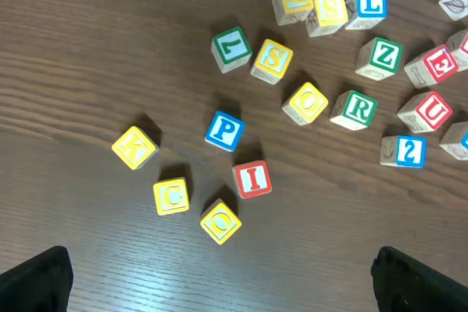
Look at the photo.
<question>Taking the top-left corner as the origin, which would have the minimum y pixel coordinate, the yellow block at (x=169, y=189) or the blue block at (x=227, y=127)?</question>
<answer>the blue block</answer>
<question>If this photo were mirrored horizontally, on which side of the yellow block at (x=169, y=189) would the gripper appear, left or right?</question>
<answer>left</answer>
